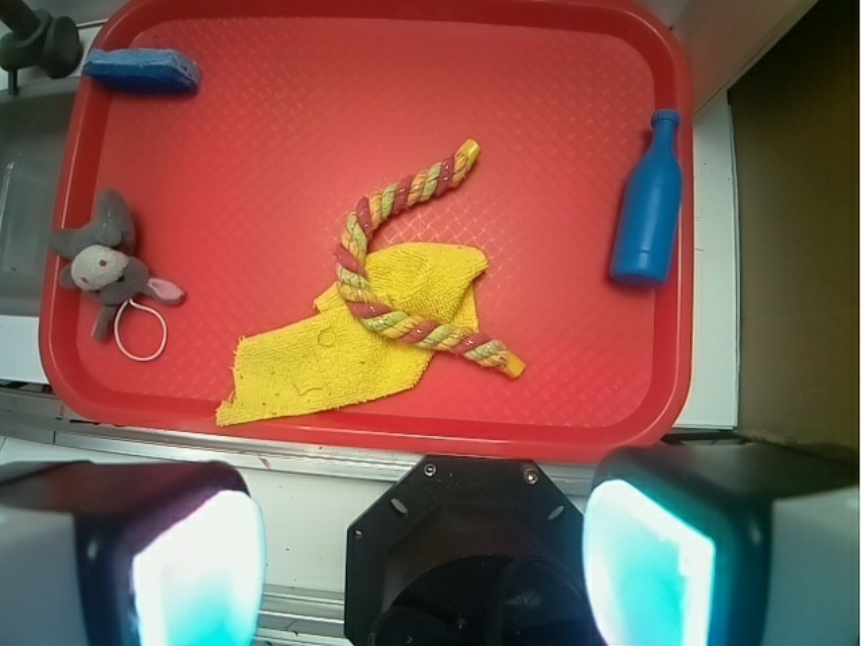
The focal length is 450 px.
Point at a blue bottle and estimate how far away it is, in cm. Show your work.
Position in the image: (646, 203)
Endpoints: (624, 192), (681, 202)
Span in pixels = sqrt((681 - 624)^2 + (202 - 192)^2) = 58 px
Physical span: about 3.3 cm
Distance = focal length * physical span / span in pixels = 450 * 3.3 / 58 = 25.6 cm
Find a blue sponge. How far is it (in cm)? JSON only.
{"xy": [143, 69], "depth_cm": 27.9}
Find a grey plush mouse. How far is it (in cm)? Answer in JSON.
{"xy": [108, 264], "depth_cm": 25.3}
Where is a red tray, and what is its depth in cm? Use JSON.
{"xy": [538, 242], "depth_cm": 28.0}
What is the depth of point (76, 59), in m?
0.30
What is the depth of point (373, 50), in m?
0.29
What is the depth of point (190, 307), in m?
0.29
